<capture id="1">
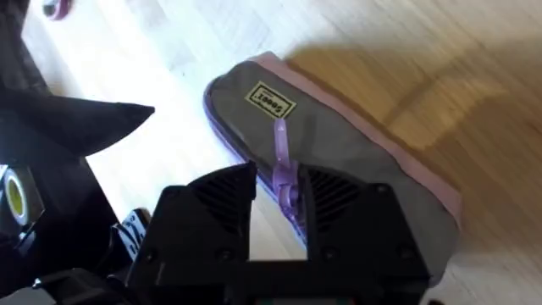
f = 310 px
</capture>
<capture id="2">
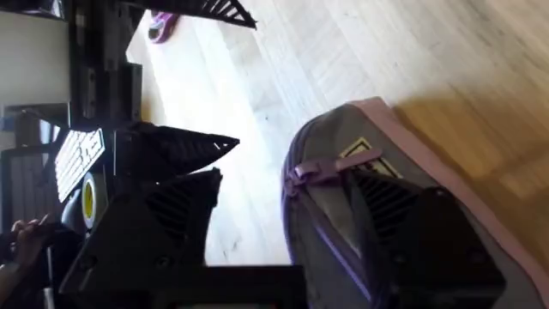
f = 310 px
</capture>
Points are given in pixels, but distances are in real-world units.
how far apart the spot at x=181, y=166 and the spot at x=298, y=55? 162 millimeters.
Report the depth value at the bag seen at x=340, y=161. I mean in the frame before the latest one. 223 millimeters.
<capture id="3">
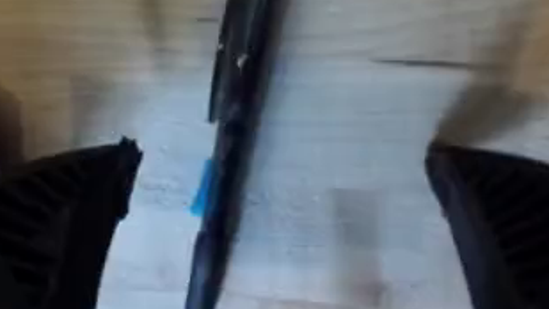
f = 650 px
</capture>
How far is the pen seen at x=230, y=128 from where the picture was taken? 208 millimeters.
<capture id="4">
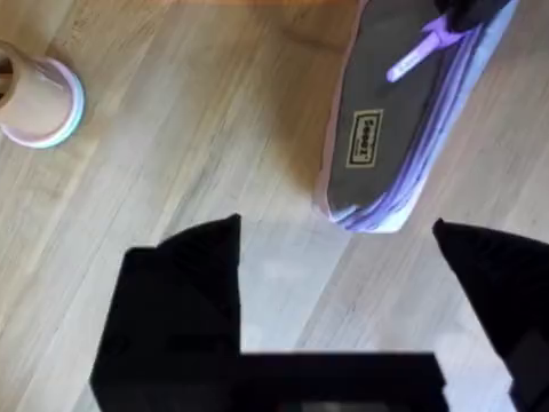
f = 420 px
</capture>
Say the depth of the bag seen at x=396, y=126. 255 millimeters.
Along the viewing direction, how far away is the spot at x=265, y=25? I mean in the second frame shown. 360 millimeters.
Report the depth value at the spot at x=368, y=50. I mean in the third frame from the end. 268 millimeters.
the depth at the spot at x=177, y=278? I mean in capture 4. 124 millimeters.
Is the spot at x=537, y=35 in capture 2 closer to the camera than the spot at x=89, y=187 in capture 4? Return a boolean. True
